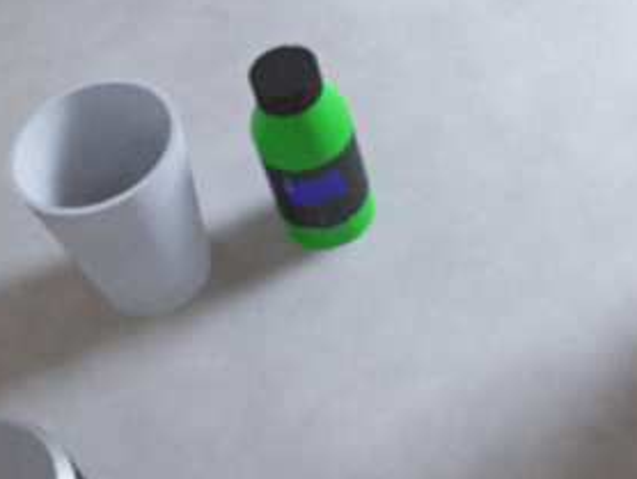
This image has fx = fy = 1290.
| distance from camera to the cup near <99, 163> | 59 centimeters |
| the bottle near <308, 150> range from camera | 55 centimeters |
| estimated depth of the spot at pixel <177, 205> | 55 centimeters |
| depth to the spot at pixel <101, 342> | 59 centimeters |
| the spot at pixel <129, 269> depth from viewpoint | 56 centimeters |
